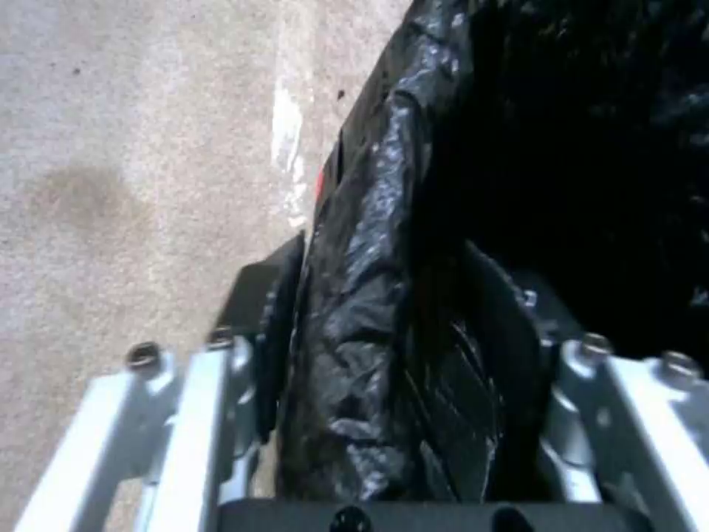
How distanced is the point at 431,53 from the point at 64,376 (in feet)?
1.114

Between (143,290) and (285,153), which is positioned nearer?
(143,290)

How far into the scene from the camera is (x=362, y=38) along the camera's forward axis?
448 mm

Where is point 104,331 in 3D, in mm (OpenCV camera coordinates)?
(-219, 43, 309)

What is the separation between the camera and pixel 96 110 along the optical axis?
0.358 m

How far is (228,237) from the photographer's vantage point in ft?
1.165

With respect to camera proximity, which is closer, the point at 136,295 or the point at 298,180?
the point at 136,295

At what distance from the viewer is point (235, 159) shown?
37.6 centimetres

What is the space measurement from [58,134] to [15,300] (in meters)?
0.124

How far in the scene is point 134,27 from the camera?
1.276 feet

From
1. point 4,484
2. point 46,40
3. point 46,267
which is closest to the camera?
point 4,484

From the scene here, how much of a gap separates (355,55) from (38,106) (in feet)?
1.085

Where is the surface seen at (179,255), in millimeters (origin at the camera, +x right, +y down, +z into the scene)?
(-169, -7, 341)

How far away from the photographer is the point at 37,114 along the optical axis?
0.345 metres

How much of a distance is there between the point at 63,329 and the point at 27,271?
53mm

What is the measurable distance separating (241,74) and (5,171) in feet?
0.749

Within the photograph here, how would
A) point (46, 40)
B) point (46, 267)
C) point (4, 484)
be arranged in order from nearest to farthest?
1. point (4, 484)
2. point (46, 267)
3. point (46, 40)

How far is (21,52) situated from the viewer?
1.168ft

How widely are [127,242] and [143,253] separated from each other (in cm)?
1.7

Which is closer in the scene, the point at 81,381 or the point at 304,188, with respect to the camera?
the point at 81,381

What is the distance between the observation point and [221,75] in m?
0.396

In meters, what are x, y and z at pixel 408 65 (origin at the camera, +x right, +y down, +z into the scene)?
(0.018, -0.053, 0.129)

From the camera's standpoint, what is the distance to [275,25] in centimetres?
42.7
